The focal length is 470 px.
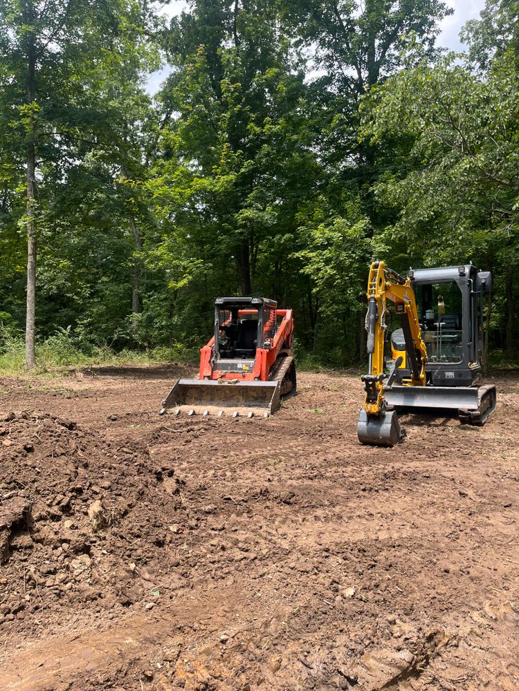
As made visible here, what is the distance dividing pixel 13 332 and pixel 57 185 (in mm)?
7820

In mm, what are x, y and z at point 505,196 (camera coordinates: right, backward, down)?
(7570, -14492, -4589)

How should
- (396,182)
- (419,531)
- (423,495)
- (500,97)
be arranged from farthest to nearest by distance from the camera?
1. (396,182)
2. (500,97)
3. (423,495)
4. (419,531)

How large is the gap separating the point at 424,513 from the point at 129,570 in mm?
2728

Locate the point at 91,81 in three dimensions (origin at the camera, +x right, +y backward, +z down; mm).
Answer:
(-5526, -15508, -8693)

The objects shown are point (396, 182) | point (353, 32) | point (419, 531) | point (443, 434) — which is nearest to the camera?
point (419, 531)

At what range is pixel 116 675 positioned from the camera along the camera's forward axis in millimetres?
2322

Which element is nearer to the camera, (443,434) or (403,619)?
(403,619)

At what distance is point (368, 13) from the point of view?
59.1 ft

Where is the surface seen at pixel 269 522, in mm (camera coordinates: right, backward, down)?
(89, -4191, 1580)

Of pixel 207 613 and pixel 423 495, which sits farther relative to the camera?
pixel 423 495

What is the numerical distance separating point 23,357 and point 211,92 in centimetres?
1291

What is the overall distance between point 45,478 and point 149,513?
2.93ft

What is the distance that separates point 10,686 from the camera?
227 centimetres

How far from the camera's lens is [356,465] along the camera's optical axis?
19.4ft

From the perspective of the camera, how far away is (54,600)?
2.92 m

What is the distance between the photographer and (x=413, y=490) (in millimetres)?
5039

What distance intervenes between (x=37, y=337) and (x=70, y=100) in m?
10.7

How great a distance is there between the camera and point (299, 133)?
62.7 ft

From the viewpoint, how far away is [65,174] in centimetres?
1472

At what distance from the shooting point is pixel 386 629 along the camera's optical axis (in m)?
2.71

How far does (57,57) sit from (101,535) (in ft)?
51.5

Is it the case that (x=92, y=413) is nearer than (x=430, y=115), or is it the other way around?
(x=92, y=413)
